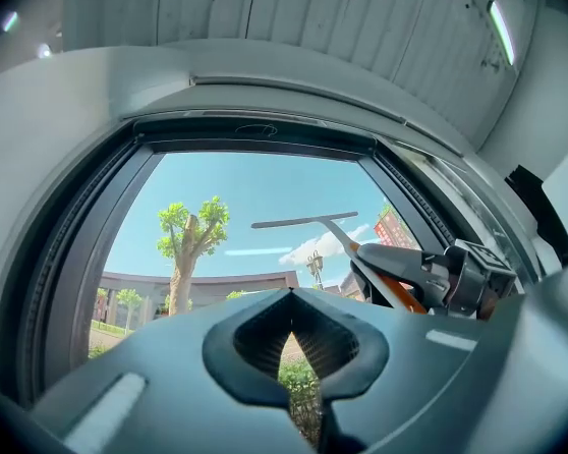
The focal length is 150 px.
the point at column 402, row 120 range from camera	979 millimeters
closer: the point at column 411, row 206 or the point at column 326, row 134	The point at column 411, row 206
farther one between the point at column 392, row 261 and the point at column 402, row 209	The point at column 402, row 209
